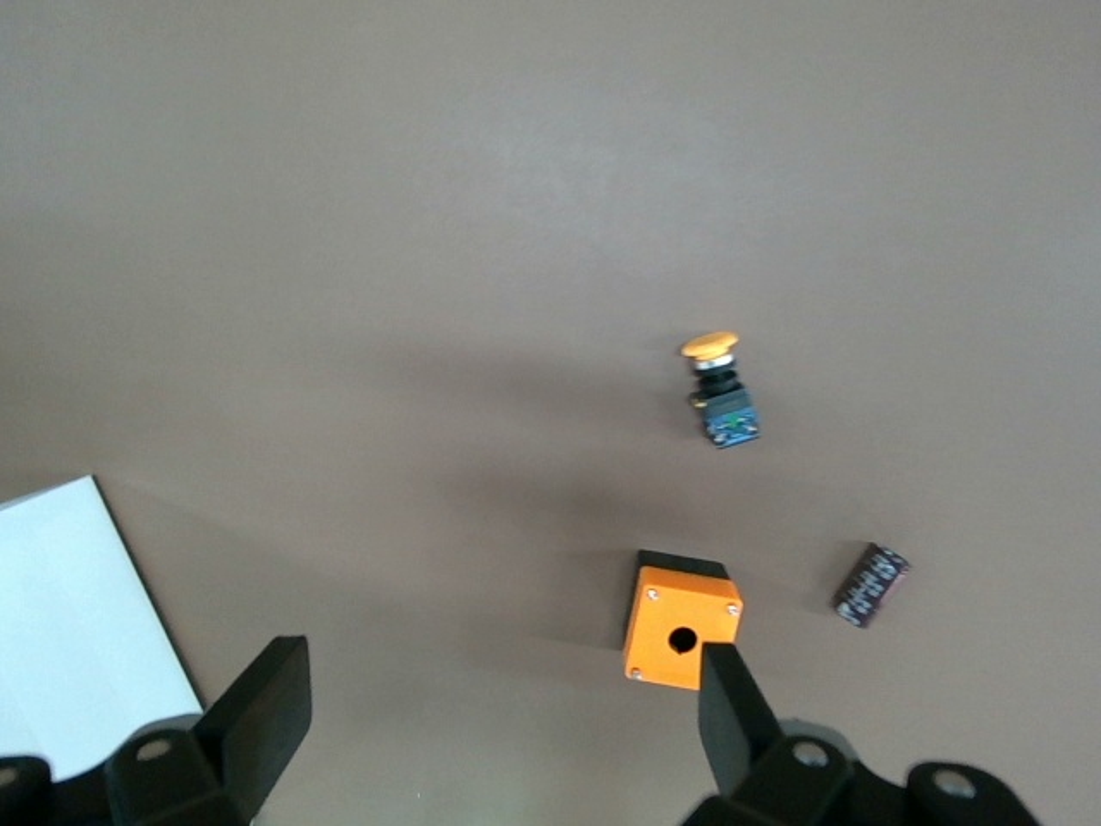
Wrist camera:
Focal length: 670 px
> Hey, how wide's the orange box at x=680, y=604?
76mm
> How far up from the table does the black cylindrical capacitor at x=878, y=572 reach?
29mm
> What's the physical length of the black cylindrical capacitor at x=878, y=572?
61mm
